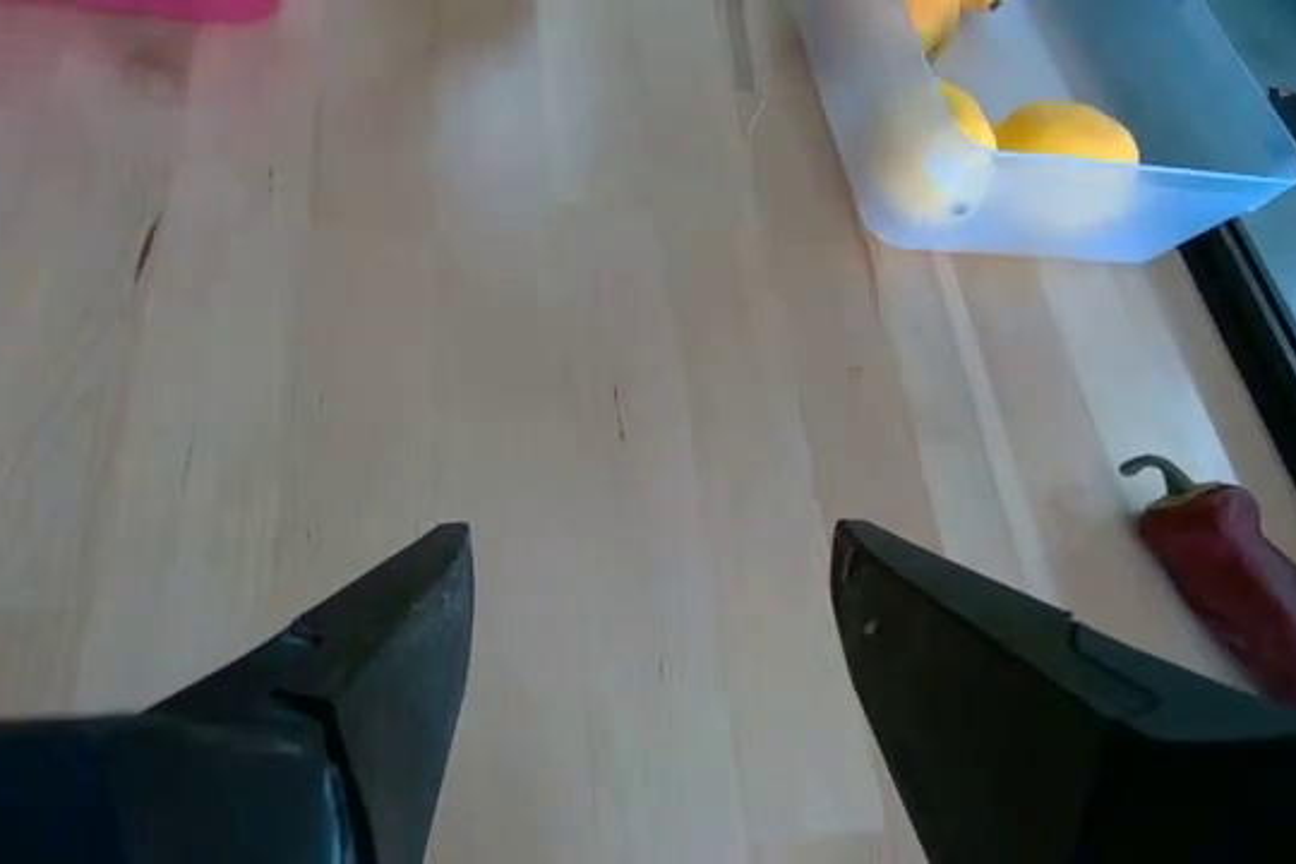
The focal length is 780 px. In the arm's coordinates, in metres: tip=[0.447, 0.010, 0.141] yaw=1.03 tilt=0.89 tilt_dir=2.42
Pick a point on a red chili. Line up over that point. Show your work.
Red chili: pixel (1256, 598)
Going straight down, the gripper lands at: (507, 718)
Error right in the image ≈ 0.267 m
Error up in the image ≈ 0.046 m
Image right, in the arm's axes = (cos(yaw), sin(yaw)) = (cos(1.03), sin(1.03)) = (0.515, 0.857)
Image up, in the arm's axes = (-sin(yaw), cos(yaw)) = (-0.857, 0.515)
Move = error right × image right + error up × image up = 0.267 × (0.515, 0.857) + 0.046 × (-0.857, 0.515) = (0.098, 0.253) m
Goal = tip + move = (0.447, 0.010) + (0.098, 0.253) = (0.545, 0.263) m
Distance to move = √(0.098² + 0.253²) = 0.271 m
Lined up before the move (within 0.02 m)? 0.271 ≥ 0.02, so no
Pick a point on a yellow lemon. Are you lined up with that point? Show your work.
Yellow lemon: pixel (1052, 128)
Going straight down, the gripper lands at: (507, 718)
Error right in the image ≈ 0.224 m
Error up in the image ≈ 0.247 m
Image right, in the arm's axes = (cos(yaw), sin(yaw)) = (cos(1.03), sin(1.03)) = (0.515, 0.857)
Image up, in the arm's axes = (-sin(yaw), cos(yaw)) = (-0.857, 0.515)
Move = error right × image right + error up × image up = 0.224 × (0.515, 0.857) + 0.247 × (-0.857, 0.515) = (-0.096, 0.319) m
Goal = tip + move = (0.447, 0.010) + (-0.096, 0.319) = (0.351, 0.329) m
Distance to move = √((-0.096)² + 0.319²) = 0.333 m
Lined up (within 0.02 m)? 0.333 ≥ 0.02, so no
